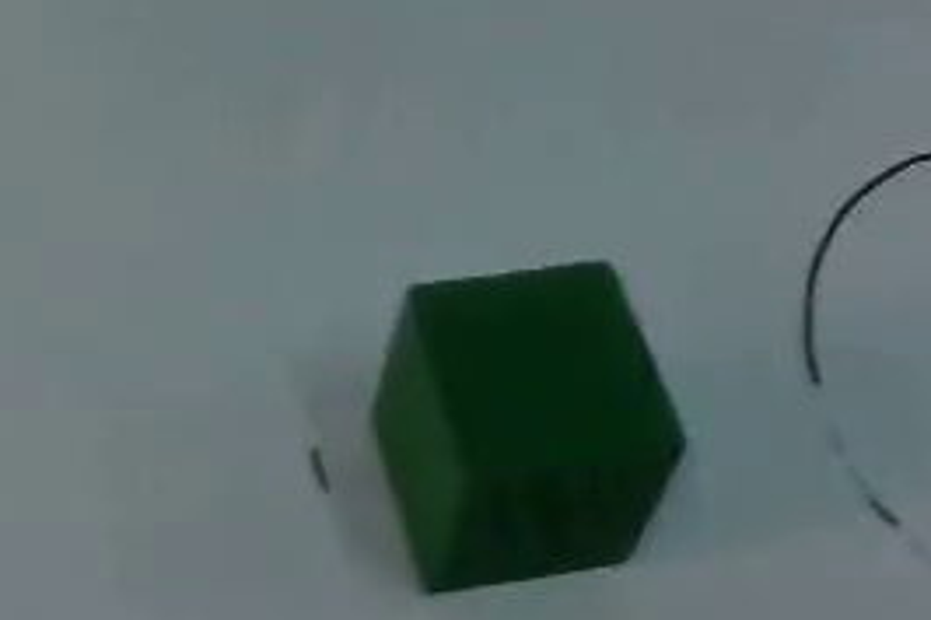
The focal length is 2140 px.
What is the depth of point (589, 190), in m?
0.553
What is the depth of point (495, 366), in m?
0.444
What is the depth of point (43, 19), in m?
0.570
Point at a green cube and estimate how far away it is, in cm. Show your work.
Pixel: (530, 429)
Edge pixels: (503, 274), (550, 575)
Apparent size = √((550 - 503)² + (575 - 274)²) = 305 px
Actual size ≈ 6.8 cm
Distance = focal length × actual size / apparent size = 2140 × 6.8 / 305 = 47.7 cm
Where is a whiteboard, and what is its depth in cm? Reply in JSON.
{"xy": [61, 89], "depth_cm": 55.4}
